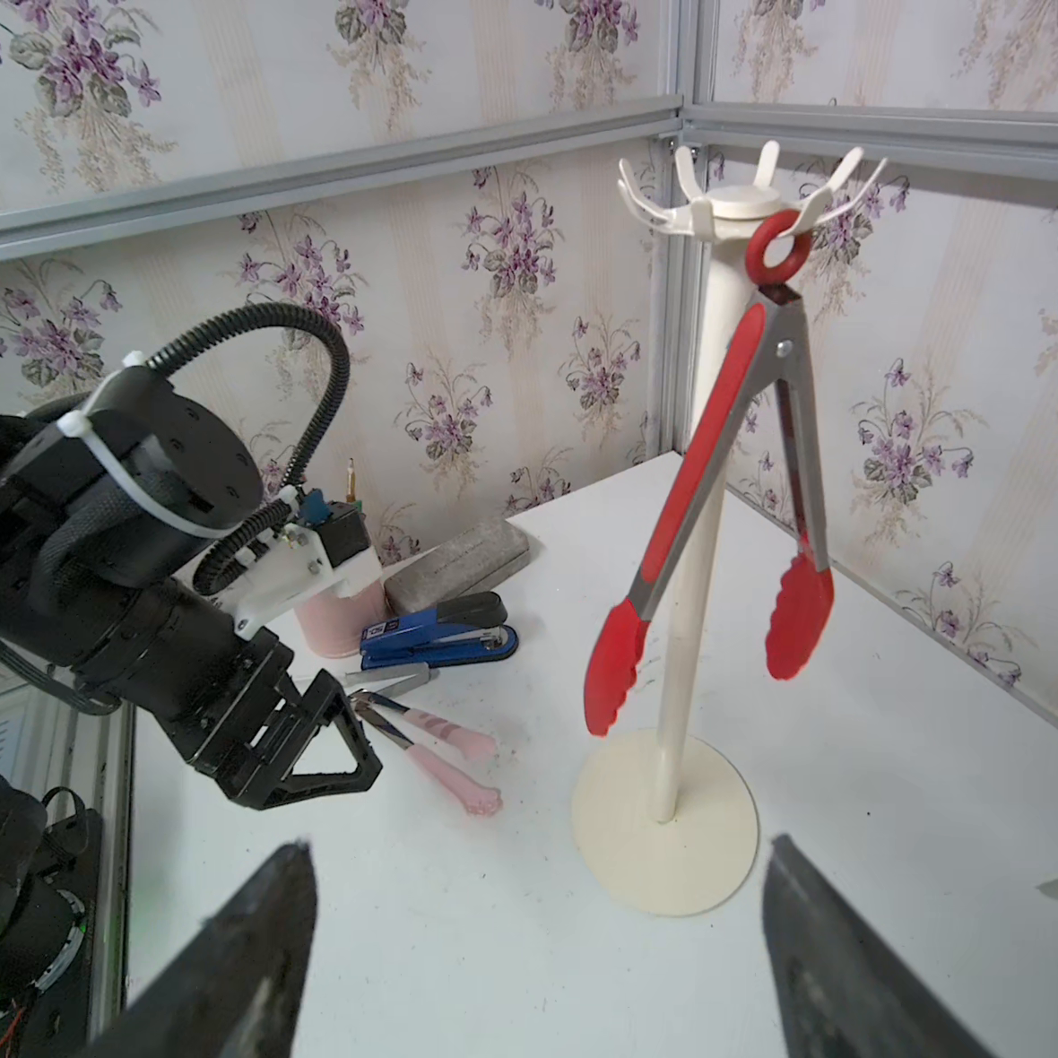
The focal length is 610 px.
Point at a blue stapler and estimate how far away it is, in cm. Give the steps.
Pixel: (460, 633)
Edge pixels: (360, 640), (505, 624)
Apparent span = sqrt((505 - 360)^2 + (640 - 624)^2) = 146 px
Real span: about 14.2 cm
Distance = focal length * real span / apparent span = 610 * 14.2 / 146 = 59.3 cm
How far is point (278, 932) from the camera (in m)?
0.08
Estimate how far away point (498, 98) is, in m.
0.59
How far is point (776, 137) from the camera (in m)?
0.57
